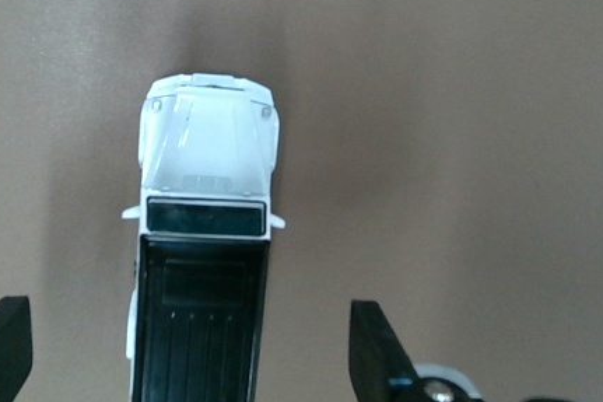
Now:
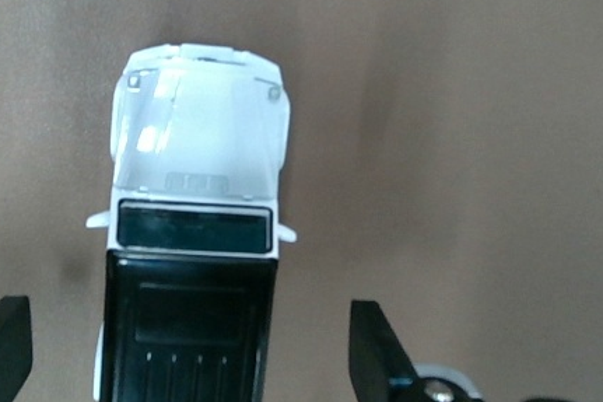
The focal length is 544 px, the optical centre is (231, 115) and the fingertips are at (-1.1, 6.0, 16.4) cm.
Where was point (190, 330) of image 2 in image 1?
[203, 295]
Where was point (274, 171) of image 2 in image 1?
[267, 173]
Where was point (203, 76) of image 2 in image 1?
[210, 100]
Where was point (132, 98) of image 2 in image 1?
[155, 118]
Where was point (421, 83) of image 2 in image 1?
[393, 95]
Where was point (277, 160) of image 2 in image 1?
[270, 164]
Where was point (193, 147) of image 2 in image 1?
[204, 155]
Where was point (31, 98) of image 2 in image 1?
[72, 117]
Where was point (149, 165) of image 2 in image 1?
[169, 170]
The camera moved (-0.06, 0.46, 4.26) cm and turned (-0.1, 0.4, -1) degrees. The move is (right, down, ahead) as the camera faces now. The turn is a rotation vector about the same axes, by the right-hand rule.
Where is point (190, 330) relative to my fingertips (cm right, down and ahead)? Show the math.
In image 1: (203, 295)
Lens distortion: small
Corrected for the turn = (203, 295) rotated by (0.1, -0.4, 1) degrees = (196, 293)
Disparity in y = 293 - 330 = -37 px
Pixels from centre = 293 - 115 = 178 px
Depth = (focal length · move down - pixels from centre · move ahead) / disparity = (544 · 0.46 - 178 · 4.26) / (-37) = (250.24 - 758.28) / (-37) = -508.04 / (-37) = 13.7 cm
Right of the camera = (x - centre x) · depth / focal length = (190 - 231) · 13.7 / 544 = -1.0 cm
Down from the camera = (y - centre y) · depth / focal length = (330 - 115) · 13.7 / 544 = 5.4 cm
From the fingertips = (right, down, depth) - fingertips = (-1.0, 5.4, 13.7) - (-1.1, 6.0, 16.4) = (0.1, -0.6, -2.7) cm
Is that point where the fingertips would close? maybe
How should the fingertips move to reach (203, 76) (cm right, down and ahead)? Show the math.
In image 1: (210, 100)
Lens distortion: small
Corrected for the turn = (210, 100) rotated by (0.1, -0.4, 1) degrees = (206, 99)
Disparity in y = 99 - 76 = 23 px
Pixels from centre = 99 - 115 = -16 px
Depth = (focal length · move down - pixels from centre · move ahead) / disparity = (544 · 0.46 - (-16) · 4.26) / 23 = (250.24 - (-68.16)) / 23 = 318.4 / 23 = 13.8 cm
Right of the camera = (x - centre x) · depth / focal length = (203 - 231) · 13.8 / 544 = -0.7 cm
Down from the camera = (y - centre y) · depth / focal length = (76 - 115) · 13.8 / 544 = -1.0 cm
From the fingertips = (right, down, depth) - fingertips = (-0.7, -1.0, 13.8) - (-1.1, 6.0, 16.4) = (0.4, -7.0, -2.6) cm
Is that point where the fingertips would close? no
